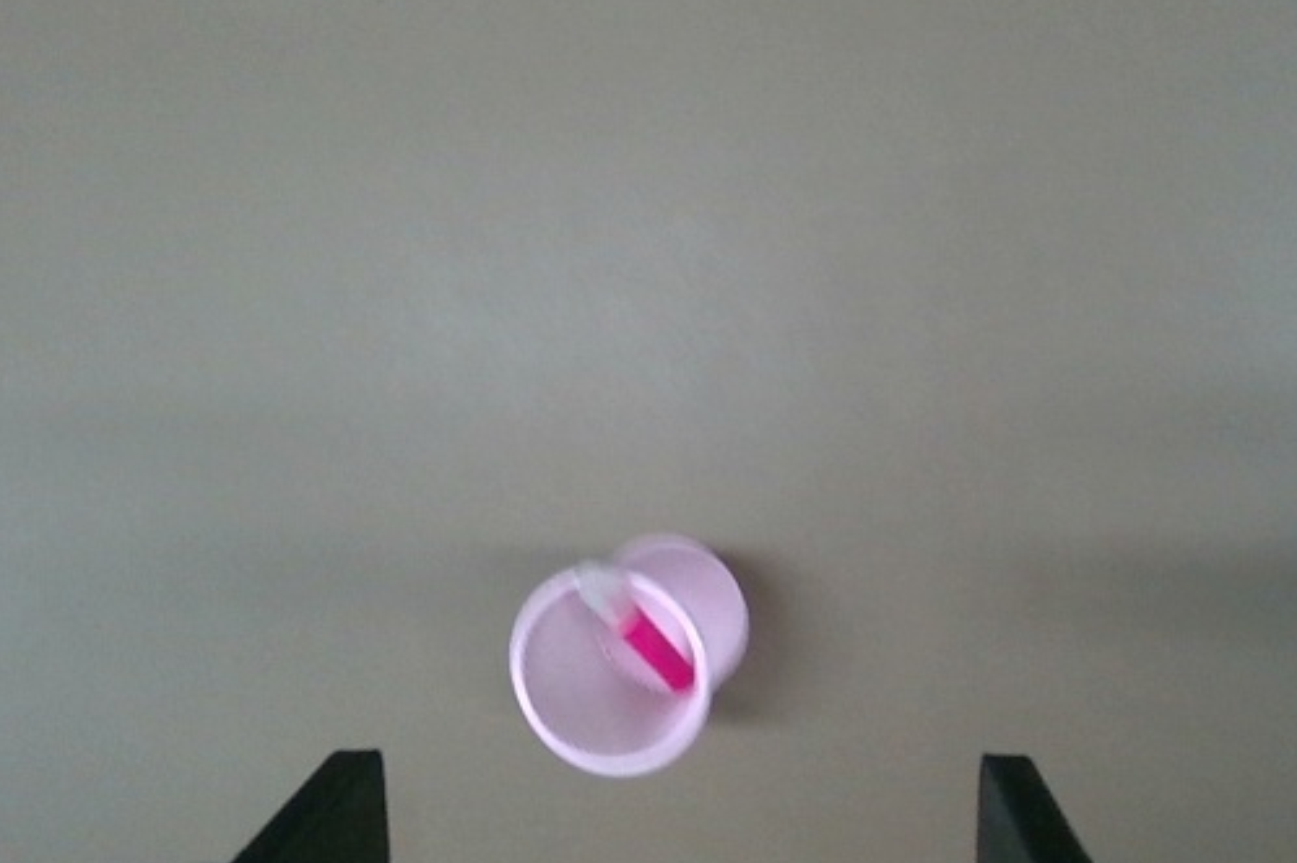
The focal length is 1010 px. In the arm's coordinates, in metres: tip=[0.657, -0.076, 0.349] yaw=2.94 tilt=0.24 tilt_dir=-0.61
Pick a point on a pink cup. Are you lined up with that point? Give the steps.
Pink cup: pixel (591, 695)
Going straight down, the gripper lands at: (878, 558)
Offset right in the picture ≈ -0.138 m
Offset up in the picture ≈ -0.063 m
Picture right, in the arm's axes = (cos(yaw), sin(yaw)) = (cos(2.94), sin(2.94)) = (-0.980, 0.200)
Picture up, in the arm's axes = (-sin(yaw), cos(yaw)) = (-0.200, -0.980)
Move = offset right · picture right + offset up · picture up = -0.138 · (-0.980, 0.200) + (-0.063) · (-0.200, -0.980) = (0.148, 0.034) m
New position = tip + move = (0.657, -0.076) + (0.148, 0.034) = (0.805, -0.042) m
Length of the move = √(0.148² + 0.034²) = 0.152 m
Lined up (within 0.02 m)? 0.152 ≥ 0.02, so no
